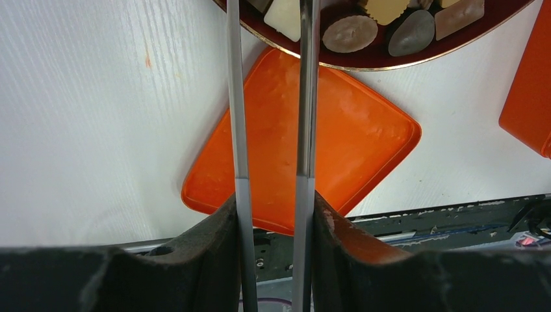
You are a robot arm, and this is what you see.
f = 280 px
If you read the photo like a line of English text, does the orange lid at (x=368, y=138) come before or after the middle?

After

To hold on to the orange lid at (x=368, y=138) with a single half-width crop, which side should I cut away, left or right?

Left

